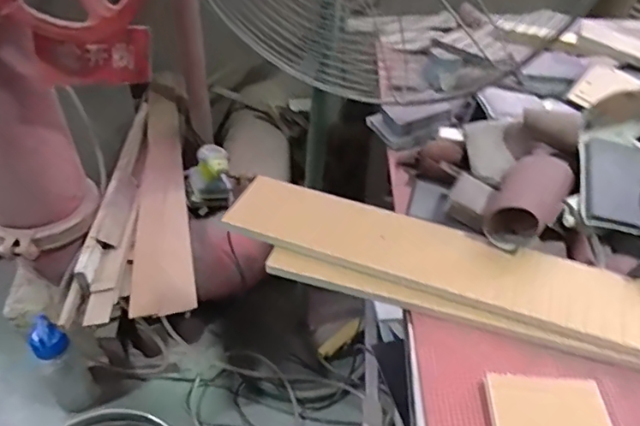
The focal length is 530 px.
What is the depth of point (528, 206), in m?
0.67
